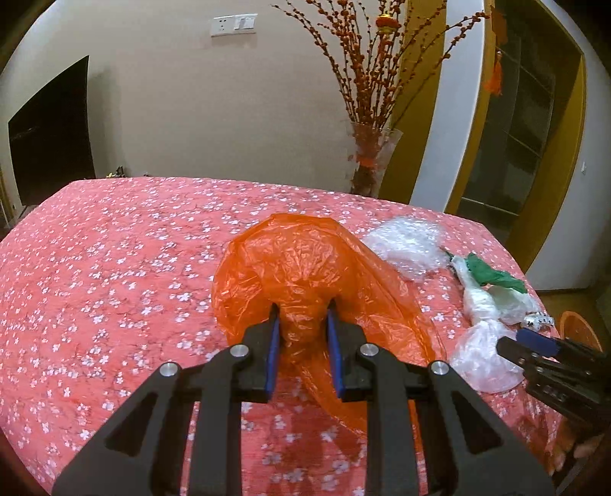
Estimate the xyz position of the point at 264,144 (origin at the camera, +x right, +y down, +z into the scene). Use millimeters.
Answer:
(-145, -391, 803)

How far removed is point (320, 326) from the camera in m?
0.106

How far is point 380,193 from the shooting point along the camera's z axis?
886mm

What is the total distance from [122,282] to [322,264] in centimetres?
23.1

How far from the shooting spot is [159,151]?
800 millimetres

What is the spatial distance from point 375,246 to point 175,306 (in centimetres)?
23.1

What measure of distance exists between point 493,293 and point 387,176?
70.7 centimetres

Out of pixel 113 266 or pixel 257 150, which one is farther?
pixel 257 150

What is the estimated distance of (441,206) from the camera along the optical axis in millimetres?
907

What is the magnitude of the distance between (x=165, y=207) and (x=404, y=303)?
37.4cm

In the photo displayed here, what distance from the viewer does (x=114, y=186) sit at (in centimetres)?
39.7

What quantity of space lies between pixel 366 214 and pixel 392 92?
312 mm

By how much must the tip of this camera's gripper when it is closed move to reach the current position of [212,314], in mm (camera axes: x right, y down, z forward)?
(-82, 24, 65)

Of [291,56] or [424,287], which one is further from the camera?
[291,56]

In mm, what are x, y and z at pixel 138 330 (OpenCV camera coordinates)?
(-150, 73, 165)

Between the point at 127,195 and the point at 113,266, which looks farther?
the point at 127,195

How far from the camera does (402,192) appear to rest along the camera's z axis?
87.0 cm

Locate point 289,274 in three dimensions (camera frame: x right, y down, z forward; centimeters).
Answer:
(-0.7, 1.1, 11.0)

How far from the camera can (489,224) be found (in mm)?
1262

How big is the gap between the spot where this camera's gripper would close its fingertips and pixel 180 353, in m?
0.115

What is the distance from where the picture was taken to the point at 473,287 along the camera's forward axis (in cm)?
21.8

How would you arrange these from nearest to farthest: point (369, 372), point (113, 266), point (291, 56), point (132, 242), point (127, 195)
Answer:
point (369, 372), point (113, 266), point (132, 242), point (127, 195), point (291, 56)

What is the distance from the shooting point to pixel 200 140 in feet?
2.580

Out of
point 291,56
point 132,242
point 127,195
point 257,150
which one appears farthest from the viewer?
point 257,150

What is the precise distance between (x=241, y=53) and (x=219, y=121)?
0.905 ft

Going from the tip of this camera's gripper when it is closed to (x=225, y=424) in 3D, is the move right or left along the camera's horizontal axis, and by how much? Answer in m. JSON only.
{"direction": "left", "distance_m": 0.019}

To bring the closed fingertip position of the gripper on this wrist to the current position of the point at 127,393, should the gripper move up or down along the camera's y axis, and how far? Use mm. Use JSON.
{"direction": "down", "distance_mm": 77}
